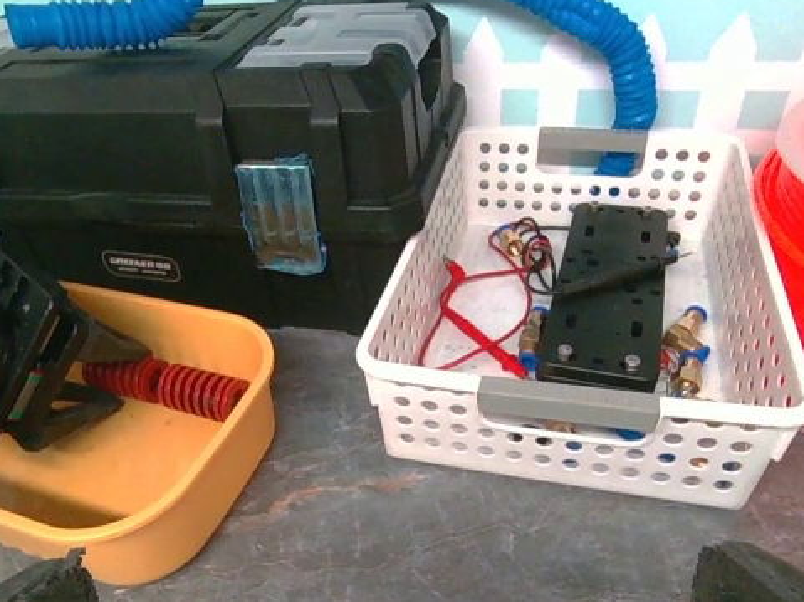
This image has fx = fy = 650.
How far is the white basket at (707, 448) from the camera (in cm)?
32.3
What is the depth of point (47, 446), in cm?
41.2
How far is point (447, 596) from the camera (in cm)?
31.3
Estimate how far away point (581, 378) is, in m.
0.38
